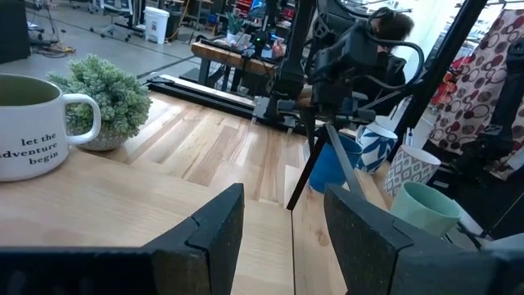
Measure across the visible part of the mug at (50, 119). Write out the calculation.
Physical size: about 10.2 cm
Edges: (50, 83), (50, 170)
Size in the image = 170 - 83 = 87 px
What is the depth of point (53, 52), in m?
3.097
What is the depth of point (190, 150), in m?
0.534
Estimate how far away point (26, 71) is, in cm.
249.3
